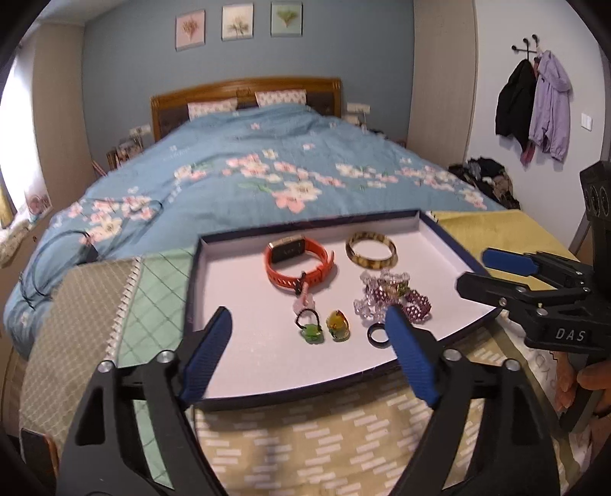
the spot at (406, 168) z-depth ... 87cm
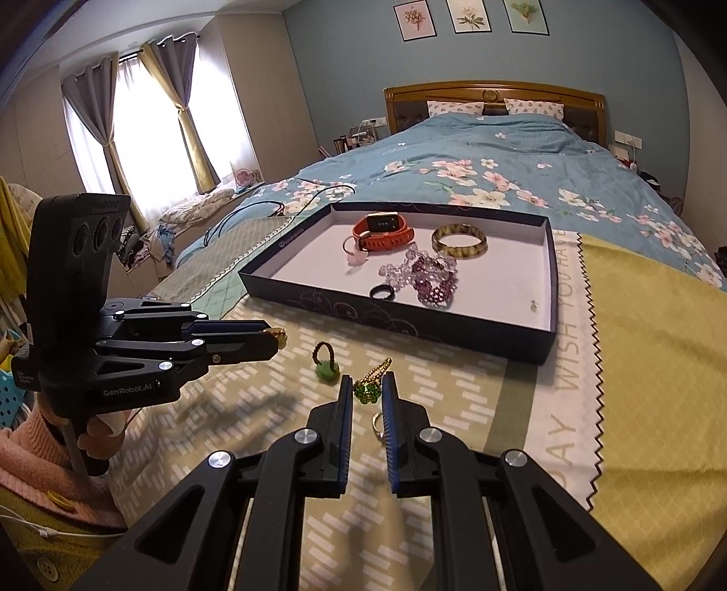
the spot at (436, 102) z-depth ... 164cm
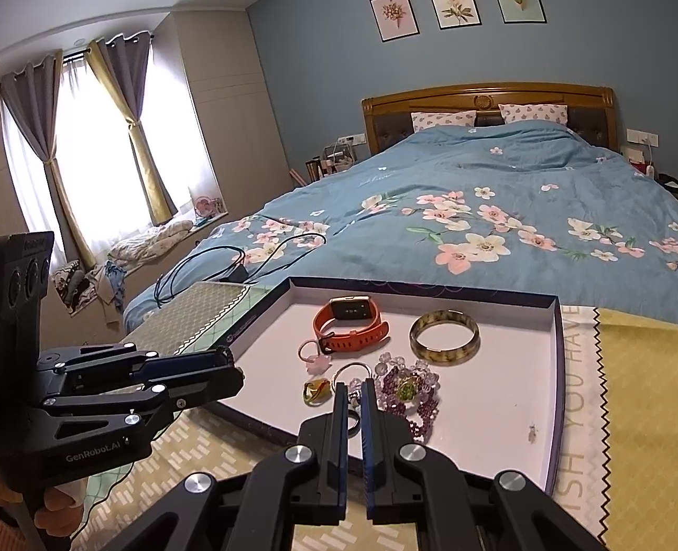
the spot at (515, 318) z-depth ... 26cm
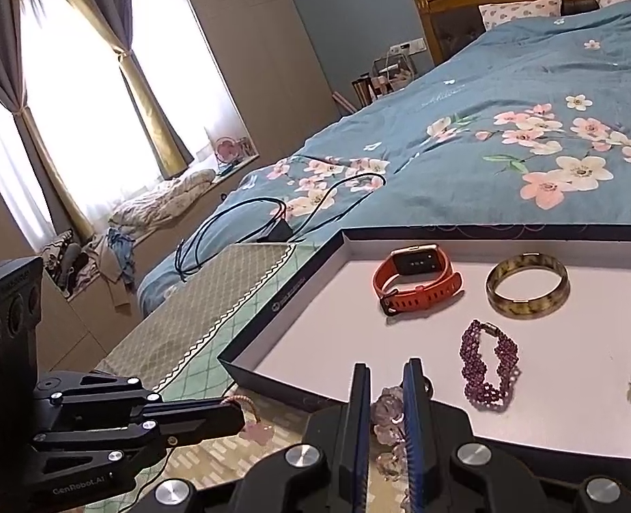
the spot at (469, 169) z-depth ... 60cm
